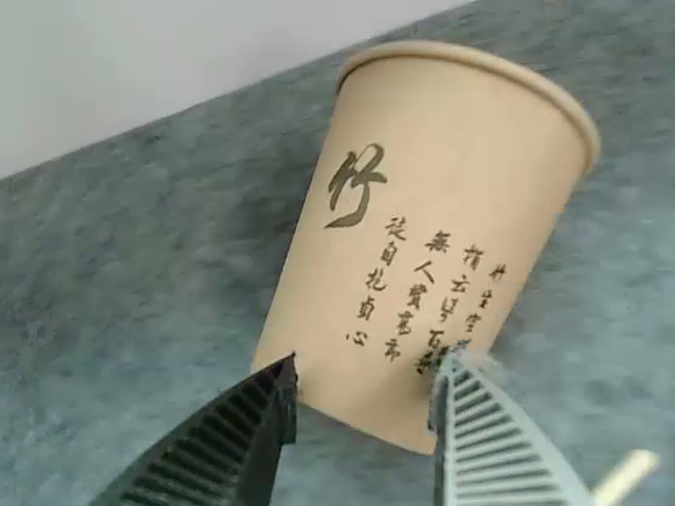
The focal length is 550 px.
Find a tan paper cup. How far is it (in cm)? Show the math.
Pixel: (455, 154)
Edges: (321, 410), (498, 57)
Span in pixels = sqrt((498 - 321)^2 + (410 - 57)^2) = 395 px
Actual span ≈ 9.1 cm
Distance = focal length * actual span / span in pixels = 550 * 9.1 / 395 = 12.7 cm
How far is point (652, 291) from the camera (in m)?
0.166
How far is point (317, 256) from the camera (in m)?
0.141
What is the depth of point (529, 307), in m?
0.172
